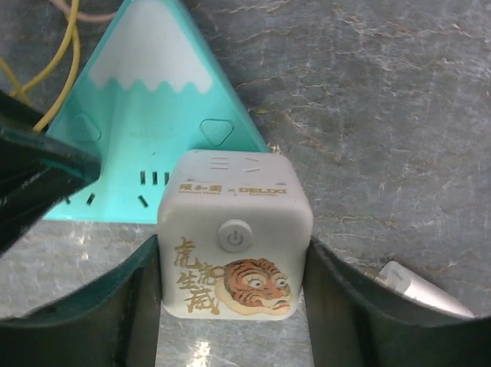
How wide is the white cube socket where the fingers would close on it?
5.4 cm

